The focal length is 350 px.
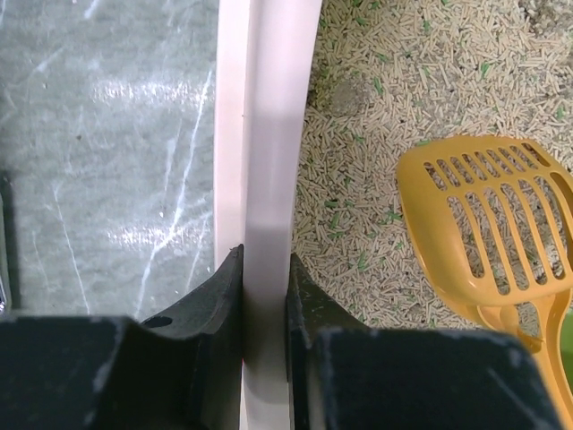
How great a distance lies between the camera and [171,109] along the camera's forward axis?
8.76 inches

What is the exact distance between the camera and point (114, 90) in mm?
218

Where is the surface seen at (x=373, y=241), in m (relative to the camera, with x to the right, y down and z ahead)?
(0.058, 0.016, 0.228)

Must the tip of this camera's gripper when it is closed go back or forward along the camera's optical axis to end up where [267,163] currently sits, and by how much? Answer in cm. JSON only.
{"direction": "back", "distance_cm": 5.7}

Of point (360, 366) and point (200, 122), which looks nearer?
point (360, 366)

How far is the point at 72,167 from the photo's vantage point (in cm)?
22.7

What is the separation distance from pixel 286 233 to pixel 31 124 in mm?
211

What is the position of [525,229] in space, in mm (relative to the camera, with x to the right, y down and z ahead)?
(132, 7, 189)

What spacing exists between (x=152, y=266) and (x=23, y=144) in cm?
11.3

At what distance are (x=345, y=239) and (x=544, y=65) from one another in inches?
6.37

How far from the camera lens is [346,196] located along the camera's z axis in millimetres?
220

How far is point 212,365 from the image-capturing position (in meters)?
0.061

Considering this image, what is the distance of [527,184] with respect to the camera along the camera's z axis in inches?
7.52

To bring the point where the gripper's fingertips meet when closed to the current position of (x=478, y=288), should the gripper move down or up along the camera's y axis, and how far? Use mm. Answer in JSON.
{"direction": "down", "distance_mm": 19}

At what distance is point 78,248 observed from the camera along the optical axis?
0.240 meters

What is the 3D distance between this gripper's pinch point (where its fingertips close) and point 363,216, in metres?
0.094

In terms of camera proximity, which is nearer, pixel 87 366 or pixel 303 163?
pixel 87 366

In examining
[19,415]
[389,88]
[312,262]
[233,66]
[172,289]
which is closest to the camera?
[19,415]

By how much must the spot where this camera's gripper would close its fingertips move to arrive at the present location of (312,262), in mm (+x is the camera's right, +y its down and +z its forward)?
(23, 12, 81)

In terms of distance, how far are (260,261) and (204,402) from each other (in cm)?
4.5

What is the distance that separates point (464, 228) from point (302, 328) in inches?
5.96

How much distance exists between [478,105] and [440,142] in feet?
0.115

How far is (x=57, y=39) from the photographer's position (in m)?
0.209

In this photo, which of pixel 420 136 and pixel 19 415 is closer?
pixel 19 415

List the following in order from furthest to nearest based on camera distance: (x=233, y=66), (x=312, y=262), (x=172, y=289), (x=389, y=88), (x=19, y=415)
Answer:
(x=172, y=289), (x=312, y=262), (x=389, y=88), (x=233, y=66), (x=19, y=415)

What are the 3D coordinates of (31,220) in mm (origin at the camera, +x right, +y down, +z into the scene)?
(-171, 2, 234)

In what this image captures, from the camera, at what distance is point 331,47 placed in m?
0.203
